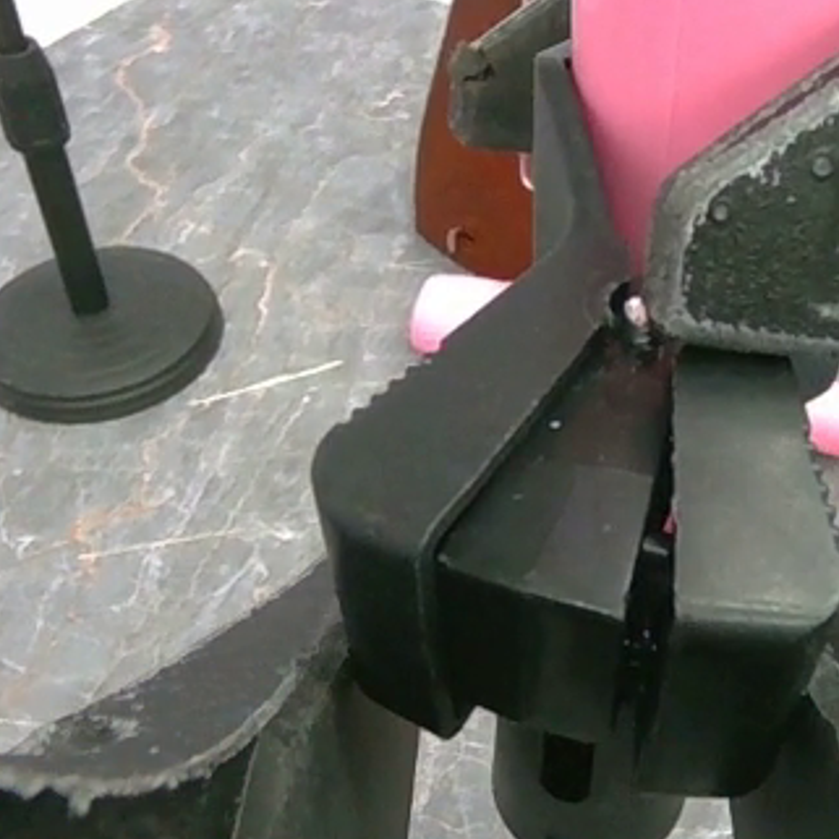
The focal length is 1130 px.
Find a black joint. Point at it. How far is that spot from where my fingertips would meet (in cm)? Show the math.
Where the fingertips would meet: pixel (575, 516), depth ≈ 14.9 cm
Black joint: pixel (22, 82), depth ≈ 42.8 cm
Ahead = object depth − fingertip depth = 42.8 − 14.9 = 27.9 cm
Right of the fingertips ≈ -21.4 cm
Down from the fingertips ≈ -13.0 cm
Straight-line distance = √(ahead² + right² + down²) = √(27.9² + (-21.4)² + (-13.0)²) = 37.5 cm
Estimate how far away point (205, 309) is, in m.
0.53
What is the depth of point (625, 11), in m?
0.10
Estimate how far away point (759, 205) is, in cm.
8.3
